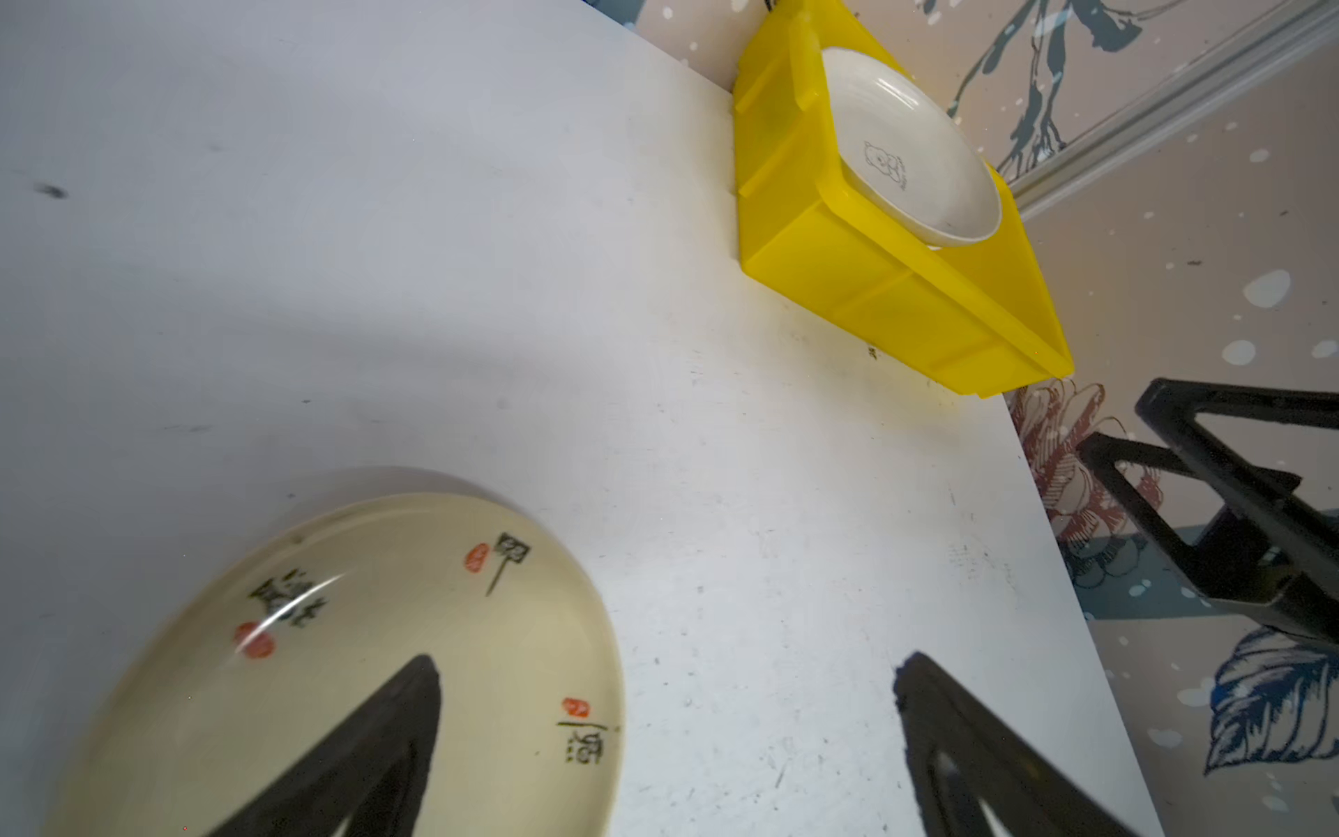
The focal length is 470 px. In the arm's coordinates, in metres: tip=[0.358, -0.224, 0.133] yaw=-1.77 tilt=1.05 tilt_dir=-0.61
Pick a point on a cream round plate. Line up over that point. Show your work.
Cream round plate: pixel (425, 594)
Spot straight below the gripper: (483, 671)
Gap right in the image: about -0.026 m
Gap up in the image: about 0.024 m
Image right, in the arm's axes = (cos(yaw), sin(yaw)) = (cos(-1.77), sin(-1.77)) = (-0.198, -0.980)
Image up, in the arm's axes = (-sin(yaw), cos(yaw)) = (0.980, -0.198)
Move = gap right * image right + gap up * image up = -0.026 * (-0.198, -0.980) + 0.024 * (0.980, -0.198) = (0.029, 0.021) m
Goal = tip + move = (0.358, -0.224) + (0.029, 0.021) = (0.387, -0.203) m
Distance to move = sqrt(0.029^2 + 0.021^2) = 0.036 m
Already lined up (within 0.02 m)? 0.036 >= 0.02, so no
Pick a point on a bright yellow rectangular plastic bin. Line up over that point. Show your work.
Bright yellow rectangular plastic bin: pixel (955, 309)
Spot straight below the gripper: (483, 671)
Gap right in the image: about 0.308 m
Gap up in the image: about 0.236 m
Image right, in the arm's axes = (cos(yaw), sin(yaw)) = (cos(-1.77), sin(-1.77)) = (-0.198, -0.980)
Image up, in the arm's axes = (-sin(yaw), cos(yaw)) = (0.980, -0.198)
Move = gap right * image right + gap up * image up = 0.308 * (-0.198, -0.980) + 0.236 * (0.980, -0.198) = (0.170, -0.349) m
Goal = tip + move = (0.358, -0.224) + (0.170, -0.349) = (0.528, -0.573) m
Distance to move = sqrt(0.170^2 + (-0.349)^2) = 0.388 m
Already lined up (within 0.02 m)? 0.388 >= 0.02, so no
